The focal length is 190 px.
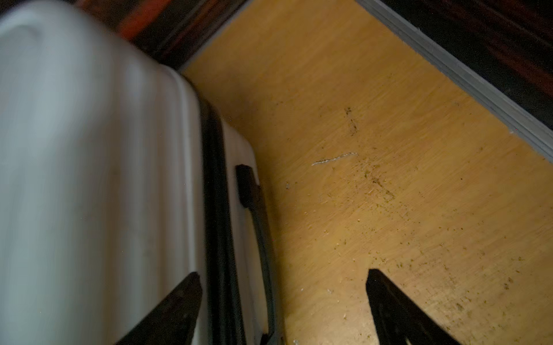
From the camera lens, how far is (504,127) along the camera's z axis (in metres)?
0.226

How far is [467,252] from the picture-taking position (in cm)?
21.2

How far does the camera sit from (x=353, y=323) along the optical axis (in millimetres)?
231

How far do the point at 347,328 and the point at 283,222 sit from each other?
139mm

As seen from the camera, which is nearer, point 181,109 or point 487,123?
point 181,109

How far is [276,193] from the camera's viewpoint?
0.966 feet

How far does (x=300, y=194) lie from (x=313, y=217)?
0.035 meters

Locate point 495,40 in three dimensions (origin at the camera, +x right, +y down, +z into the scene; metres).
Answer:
(0.278, -0.157, 0.247)

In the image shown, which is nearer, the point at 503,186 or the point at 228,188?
the point at 228,188

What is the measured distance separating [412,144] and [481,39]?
6.31 inches

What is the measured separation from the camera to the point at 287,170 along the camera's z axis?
29.6 centimetres

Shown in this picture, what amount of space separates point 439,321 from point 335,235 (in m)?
0.131

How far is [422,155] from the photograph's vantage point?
24.5 centimetres

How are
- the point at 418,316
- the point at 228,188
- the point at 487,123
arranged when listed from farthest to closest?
the point at 487,123 > the point at 228,188 > the point at 418,316

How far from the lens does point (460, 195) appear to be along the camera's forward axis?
22.5cm

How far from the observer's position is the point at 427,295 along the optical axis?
0.215 meters

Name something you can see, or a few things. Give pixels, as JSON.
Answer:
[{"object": "zippers", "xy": [214, 209]}, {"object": "carry handle", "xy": [257, 215]}]

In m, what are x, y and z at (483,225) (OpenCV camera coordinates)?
(0.227, 0.056, 0.212)
